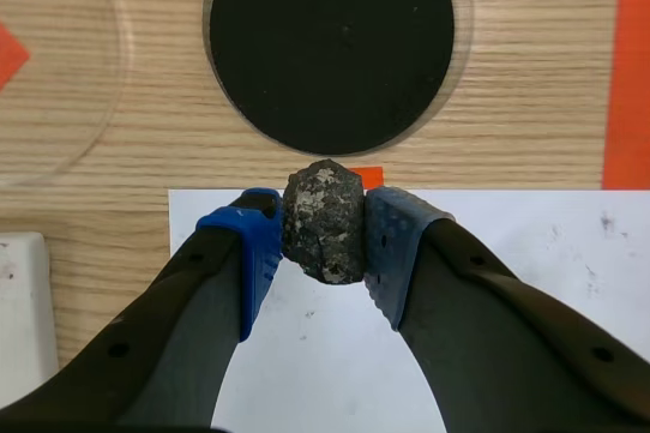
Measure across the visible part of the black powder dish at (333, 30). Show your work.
Actual size ~ 8.5 cm
Opposite edges: (207, 46), (454, 25)
Size in pixels = sqrt((454 - 207)**2 + (46 - 25)**2) = 248 px
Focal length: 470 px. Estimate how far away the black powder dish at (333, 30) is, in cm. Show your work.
Depth = focal length * actual size / size in pixels = 470 * 8.5 / 248 = 16.1 cm
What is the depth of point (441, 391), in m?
0.106
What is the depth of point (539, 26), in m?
0.166
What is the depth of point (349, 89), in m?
0.164
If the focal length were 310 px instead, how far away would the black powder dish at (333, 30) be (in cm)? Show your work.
Depth = focal length * actual size / size in pixels = 310 * 8.5 / 248 = 10.6 cm
